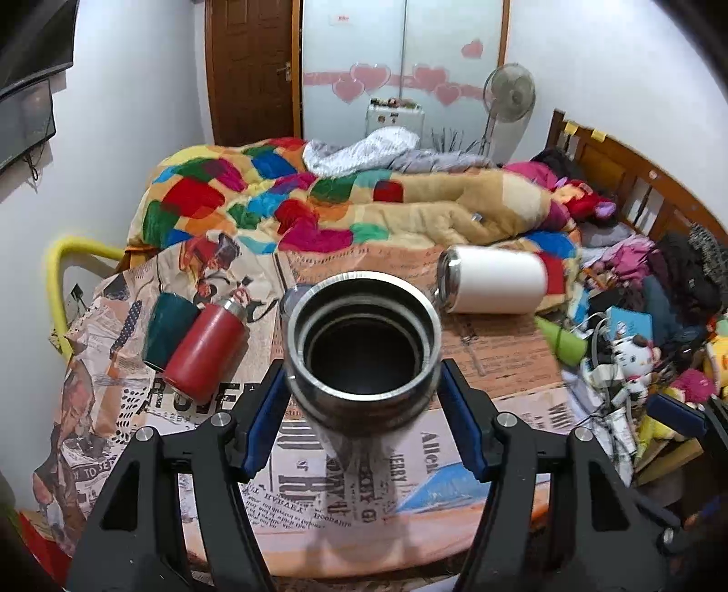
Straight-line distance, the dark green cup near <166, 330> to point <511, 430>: 13.0 in.
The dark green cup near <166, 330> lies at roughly 10.2 in from the camera.
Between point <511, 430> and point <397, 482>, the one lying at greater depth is point <397, 482>.
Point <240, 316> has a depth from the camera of 11.9 in.
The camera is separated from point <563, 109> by 41.8 in.
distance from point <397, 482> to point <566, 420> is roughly 8.6 in
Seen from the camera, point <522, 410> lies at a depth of 10.4 in.
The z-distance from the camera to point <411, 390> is 3.1 in.
